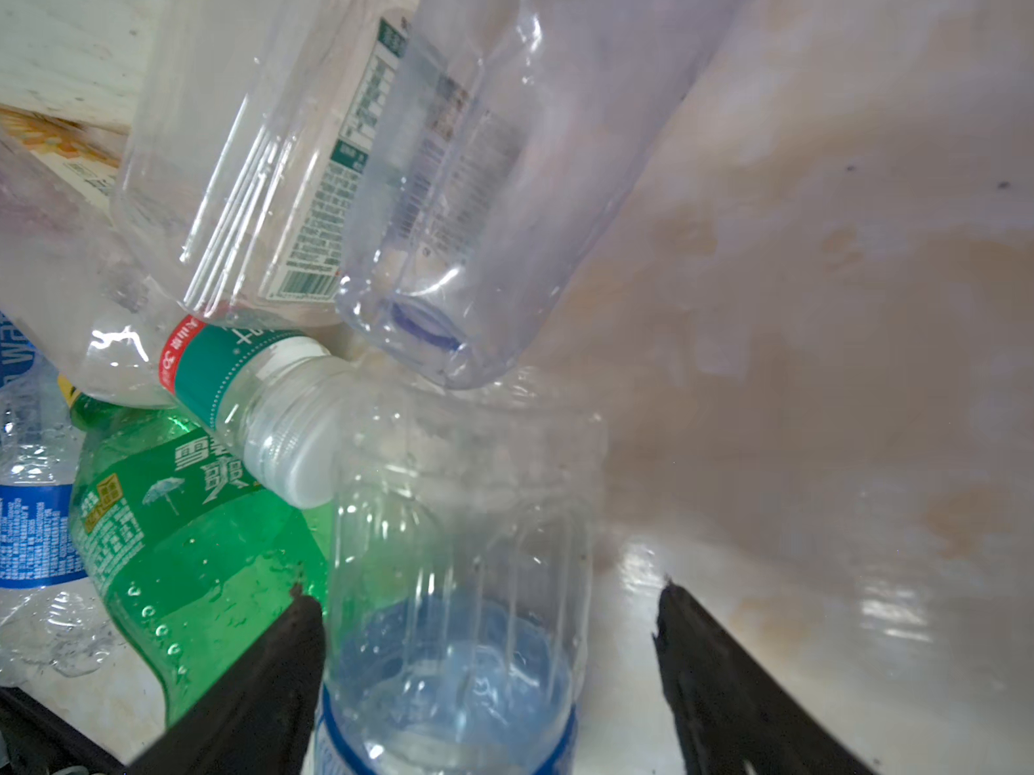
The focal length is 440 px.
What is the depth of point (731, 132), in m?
0.107
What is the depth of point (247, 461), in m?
0.130
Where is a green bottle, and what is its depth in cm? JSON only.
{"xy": [195, 547], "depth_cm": 13.8}
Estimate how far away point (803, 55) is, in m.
0.100
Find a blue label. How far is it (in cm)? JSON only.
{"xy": [29, 552], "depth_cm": 19.1}
